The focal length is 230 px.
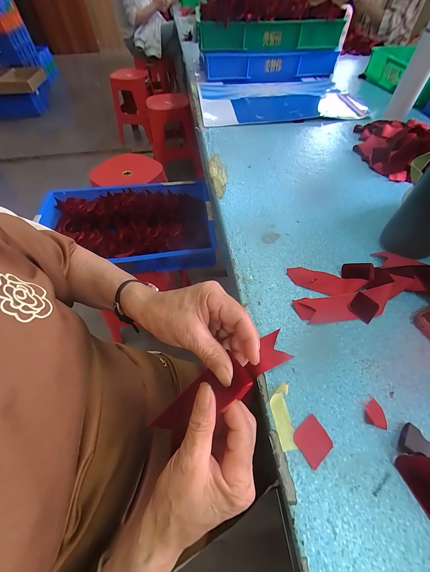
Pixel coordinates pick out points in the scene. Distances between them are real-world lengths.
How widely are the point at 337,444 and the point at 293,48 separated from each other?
1.23 m

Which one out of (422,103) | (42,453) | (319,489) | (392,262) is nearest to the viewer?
(42,453)

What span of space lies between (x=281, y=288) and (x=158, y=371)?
24.3cm

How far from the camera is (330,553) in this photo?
7.43 inches

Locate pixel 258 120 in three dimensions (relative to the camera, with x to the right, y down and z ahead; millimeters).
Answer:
(139, -518, 718)

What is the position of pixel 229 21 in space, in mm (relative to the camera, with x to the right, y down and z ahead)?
(50, -900, 782)

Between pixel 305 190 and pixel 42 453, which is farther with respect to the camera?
pixel 305 190

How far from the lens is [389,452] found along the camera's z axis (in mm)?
228

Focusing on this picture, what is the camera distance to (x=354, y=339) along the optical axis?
0.30m

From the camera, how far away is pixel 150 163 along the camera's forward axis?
3.718 ft

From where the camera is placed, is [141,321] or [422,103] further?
[422,103]

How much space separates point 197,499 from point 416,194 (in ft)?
1.48

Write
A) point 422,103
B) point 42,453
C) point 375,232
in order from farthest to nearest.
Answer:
point 422,103 > point 375,232 > point 42,453

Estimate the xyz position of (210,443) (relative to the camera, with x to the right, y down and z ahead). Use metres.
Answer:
(-0.003, 0.127, 0.183)

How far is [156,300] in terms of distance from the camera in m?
0.22

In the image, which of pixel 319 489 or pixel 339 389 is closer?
pixel 319 489

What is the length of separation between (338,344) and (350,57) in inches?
60.05

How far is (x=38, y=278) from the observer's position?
227 millimetres

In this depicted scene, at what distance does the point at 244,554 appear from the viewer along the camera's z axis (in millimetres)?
660

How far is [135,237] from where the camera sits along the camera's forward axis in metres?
0.68

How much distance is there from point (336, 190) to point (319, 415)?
452mm

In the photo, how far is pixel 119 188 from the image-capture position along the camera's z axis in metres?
0.82

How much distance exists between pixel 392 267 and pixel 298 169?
32.8cm
